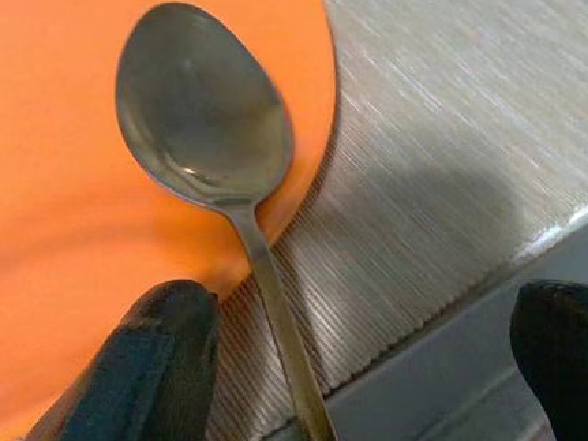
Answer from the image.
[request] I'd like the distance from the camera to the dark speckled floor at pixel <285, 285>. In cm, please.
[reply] I'd need a view that shows the dark speckled floor, and this one doesn't.
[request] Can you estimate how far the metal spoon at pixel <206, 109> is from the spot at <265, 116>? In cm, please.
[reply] 1.6 centimetres
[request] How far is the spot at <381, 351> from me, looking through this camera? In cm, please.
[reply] 12.5 centimetres
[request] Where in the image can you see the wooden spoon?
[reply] I can't see the wooden spoon here.
